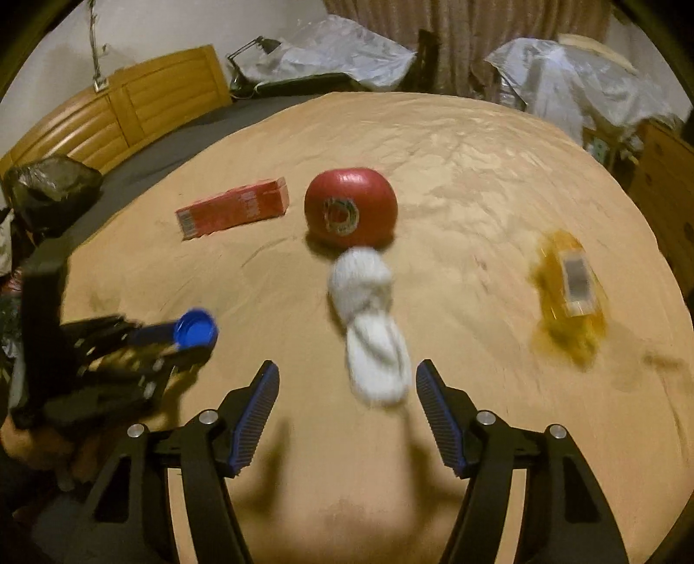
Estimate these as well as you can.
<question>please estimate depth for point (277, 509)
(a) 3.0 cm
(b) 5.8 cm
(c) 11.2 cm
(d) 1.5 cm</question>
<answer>c</answer>
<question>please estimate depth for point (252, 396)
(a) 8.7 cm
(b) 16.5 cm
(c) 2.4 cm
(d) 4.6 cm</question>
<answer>a</answer>
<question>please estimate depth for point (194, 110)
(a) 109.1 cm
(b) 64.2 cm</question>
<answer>a</answer>
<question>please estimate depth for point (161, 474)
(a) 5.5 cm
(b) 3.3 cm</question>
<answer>a</answer>
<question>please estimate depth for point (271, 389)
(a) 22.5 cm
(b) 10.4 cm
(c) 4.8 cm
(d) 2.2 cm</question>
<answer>b</answer>
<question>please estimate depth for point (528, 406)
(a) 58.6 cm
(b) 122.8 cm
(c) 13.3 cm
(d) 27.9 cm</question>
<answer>c</answer>
